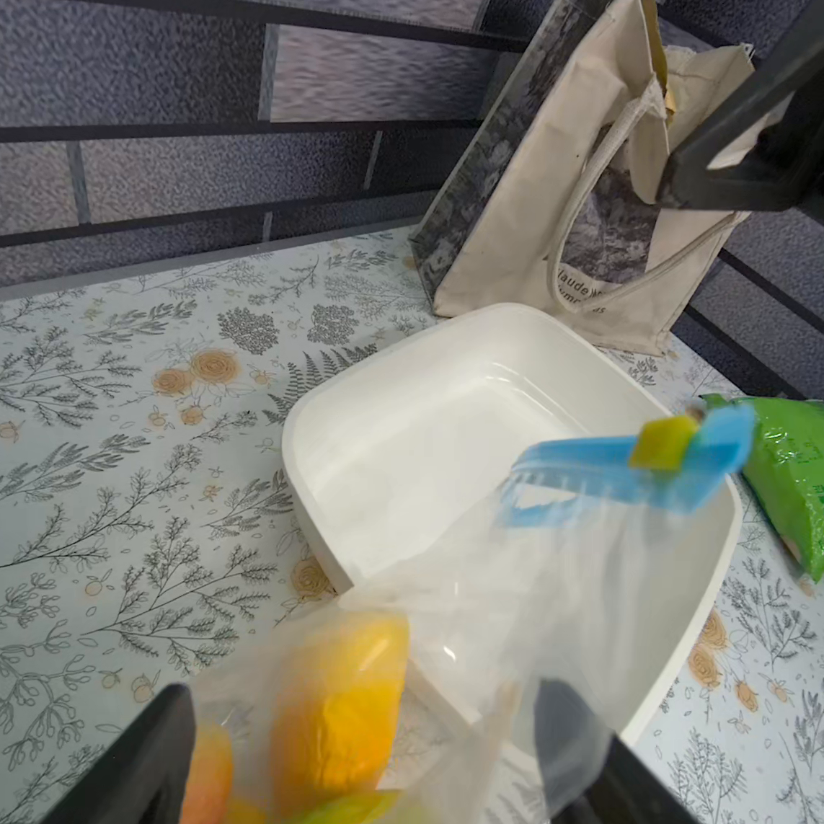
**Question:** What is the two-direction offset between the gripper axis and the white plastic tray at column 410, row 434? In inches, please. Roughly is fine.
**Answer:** Right 2 inches, down 5 inches.

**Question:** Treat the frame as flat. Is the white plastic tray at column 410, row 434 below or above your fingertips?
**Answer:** Above.

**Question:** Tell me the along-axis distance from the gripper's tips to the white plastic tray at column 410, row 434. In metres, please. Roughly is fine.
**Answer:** Approximately 0.34 metres.

